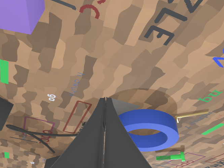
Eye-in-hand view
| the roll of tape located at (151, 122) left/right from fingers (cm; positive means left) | -5.9 |
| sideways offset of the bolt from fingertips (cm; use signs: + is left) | -12.8 |
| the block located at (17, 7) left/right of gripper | left |
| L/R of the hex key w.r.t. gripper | right |
